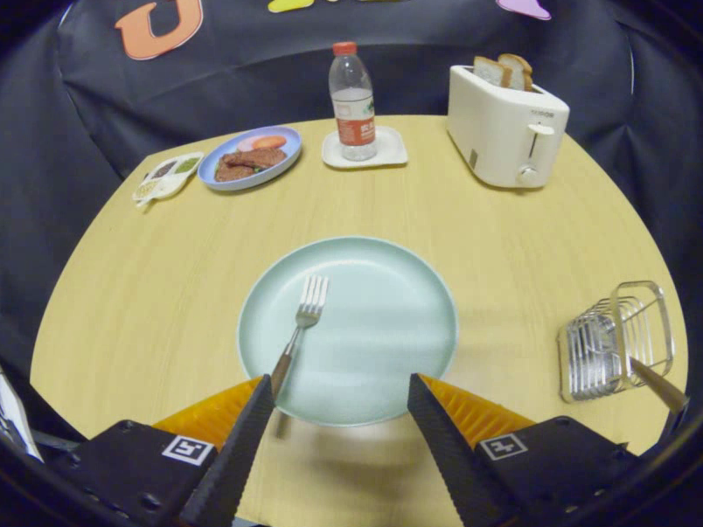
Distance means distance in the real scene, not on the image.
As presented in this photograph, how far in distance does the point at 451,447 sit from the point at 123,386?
36.3 centimetres

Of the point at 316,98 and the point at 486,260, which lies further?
the point at 316,98

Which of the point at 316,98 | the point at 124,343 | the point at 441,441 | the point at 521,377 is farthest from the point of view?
the point at 316,98

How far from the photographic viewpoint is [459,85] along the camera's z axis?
1.075 feet

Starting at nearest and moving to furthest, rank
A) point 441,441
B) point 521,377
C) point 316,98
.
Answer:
point 441,441 < point 521,377 < point 316,98

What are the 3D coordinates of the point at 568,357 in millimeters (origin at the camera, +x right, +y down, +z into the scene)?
(202, 101, 186)

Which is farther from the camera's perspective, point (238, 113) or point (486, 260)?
point (238, 113)

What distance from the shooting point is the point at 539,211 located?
33.1cm

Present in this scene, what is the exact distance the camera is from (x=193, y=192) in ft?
1.504

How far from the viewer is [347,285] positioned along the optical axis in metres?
0.288

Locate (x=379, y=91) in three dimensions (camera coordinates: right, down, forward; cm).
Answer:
(7.6, -49.3, 57.6)

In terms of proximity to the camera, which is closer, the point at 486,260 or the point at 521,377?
the point at 521,377

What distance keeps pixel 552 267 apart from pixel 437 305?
0.547ft

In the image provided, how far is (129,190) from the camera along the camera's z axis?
1.732ft

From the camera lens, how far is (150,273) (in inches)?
13.20

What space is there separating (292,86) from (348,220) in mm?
522

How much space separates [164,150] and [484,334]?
0.928m

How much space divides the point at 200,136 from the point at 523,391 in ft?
3.157

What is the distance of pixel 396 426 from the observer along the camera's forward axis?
0.640ft

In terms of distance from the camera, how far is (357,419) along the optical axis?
0.192m

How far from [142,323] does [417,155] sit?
51.3cm

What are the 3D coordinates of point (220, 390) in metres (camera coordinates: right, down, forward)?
(-0.126, 0.143, 0.228)

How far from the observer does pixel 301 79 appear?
553 mm
